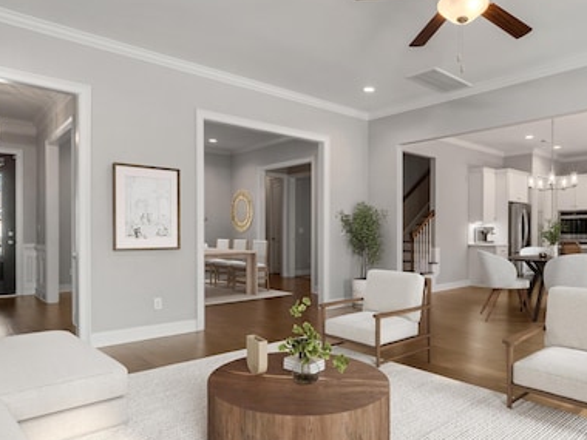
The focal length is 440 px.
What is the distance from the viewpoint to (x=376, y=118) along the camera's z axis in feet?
22.6

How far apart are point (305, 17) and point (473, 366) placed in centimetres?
336

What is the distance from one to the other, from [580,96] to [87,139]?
506 centimetres

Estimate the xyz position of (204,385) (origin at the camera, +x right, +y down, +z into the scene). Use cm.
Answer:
(-64, 124, 338)

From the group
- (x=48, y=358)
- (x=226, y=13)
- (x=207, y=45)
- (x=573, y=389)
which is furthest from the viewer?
(x=207, y=45)

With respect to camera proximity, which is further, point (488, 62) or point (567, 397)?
point (488, 62)

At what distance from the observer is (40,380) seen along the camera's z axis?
246 centimetres

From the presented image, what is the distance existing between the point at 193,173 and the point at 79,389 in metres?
3.14

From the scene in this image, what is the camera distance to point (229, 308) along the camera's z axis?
21.7ft

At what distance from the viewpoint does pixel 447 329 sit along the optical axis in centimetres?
490

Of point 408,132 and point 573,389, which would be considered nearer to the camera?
point 573,389

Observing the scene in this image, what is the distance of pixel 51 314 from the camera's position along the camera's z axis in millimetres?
6519

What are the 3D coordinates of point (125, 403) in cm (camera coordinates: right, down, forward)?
(-96, 108, 272)

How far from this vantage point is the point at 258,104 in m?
5.84

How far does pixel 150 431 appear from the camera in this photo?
2639 millimetres

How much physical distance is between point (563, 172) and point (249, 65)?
8.30 metres

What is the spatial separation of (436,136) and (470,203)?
138 inches

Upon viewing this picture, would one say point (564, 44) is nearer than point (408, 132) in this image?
Yes

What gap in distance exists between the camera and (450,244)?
841cm

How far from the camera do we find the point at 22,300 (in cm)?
791

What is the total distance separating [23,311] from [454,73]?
6654 mm

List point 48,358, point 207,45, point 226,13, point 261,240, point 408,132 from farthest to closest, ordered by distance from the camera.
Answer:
point 261,240 > point 408,132 > point 207,45 > point 226,13 > point 48,358

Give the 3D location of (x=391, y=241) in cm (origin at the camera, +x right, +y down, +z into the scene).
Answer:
(153, 33, 662)
